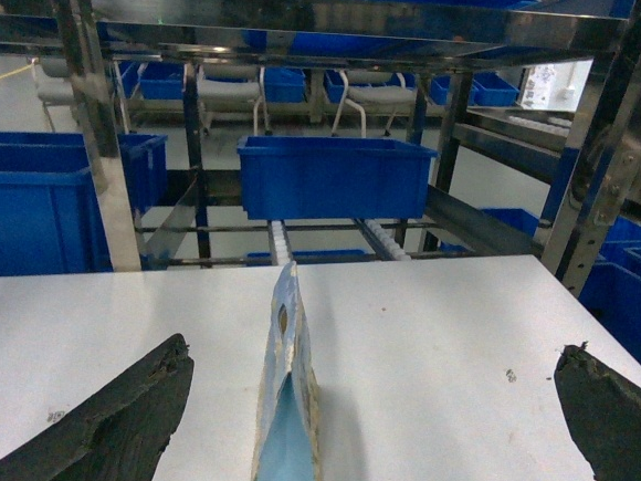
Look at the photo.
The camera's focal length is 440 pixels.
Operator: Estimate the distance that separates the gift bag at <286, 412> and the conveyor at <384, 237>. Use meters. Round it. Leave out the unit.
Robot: 0.69
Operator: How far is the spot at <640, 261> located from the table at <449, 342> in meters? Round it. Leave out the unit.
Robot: 1.09
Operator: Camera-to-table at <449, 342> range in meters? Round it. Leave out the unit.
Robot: 0.52
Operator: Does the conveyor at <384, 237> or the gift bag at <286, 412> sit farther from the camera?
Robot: conveyor
